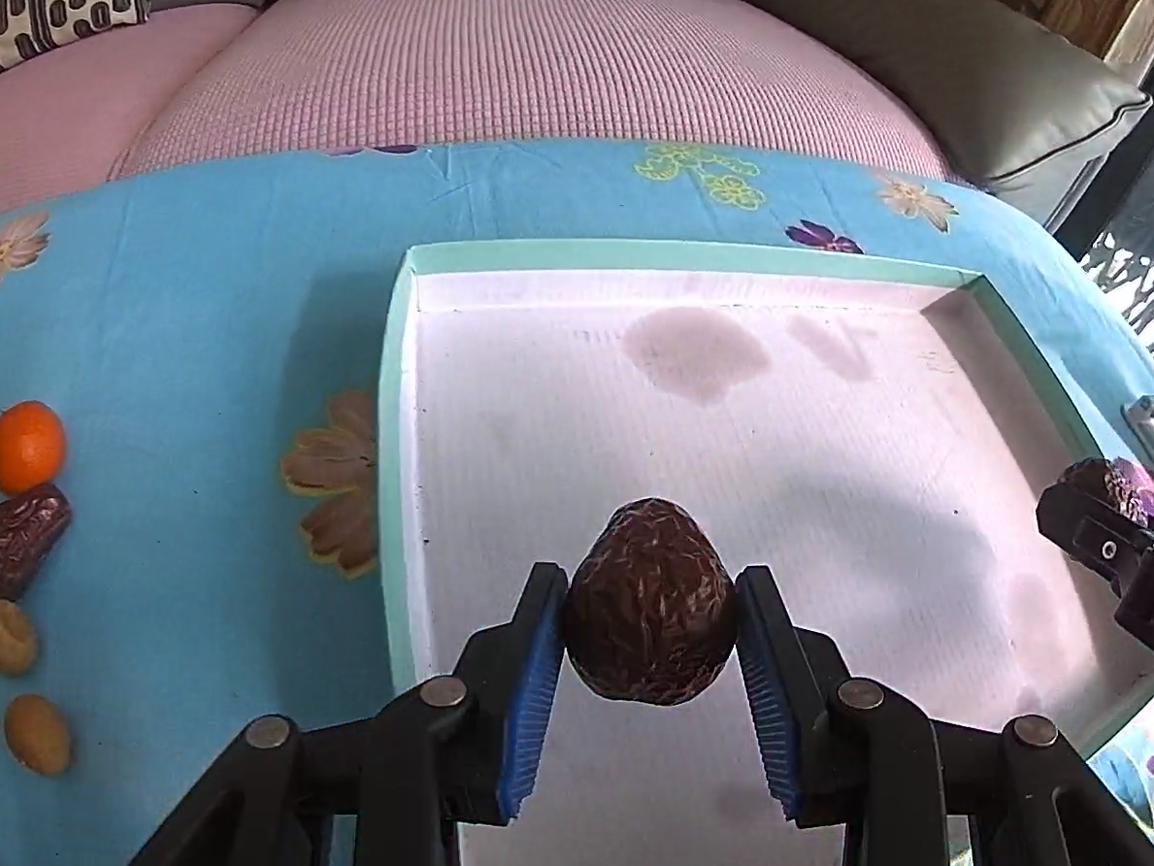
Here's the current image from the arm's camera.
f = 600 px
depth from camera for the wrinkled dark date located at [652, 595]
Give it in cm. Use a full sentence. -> Seen from the camera, the wrinkled dark date located at [652, 595] lies at a depth of 10.6cm.
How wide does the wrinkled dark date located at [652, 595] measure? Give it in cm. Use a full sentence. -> To grasp the wrinkled dark date located at [652, 595], the gripper must open about 3.3cm.
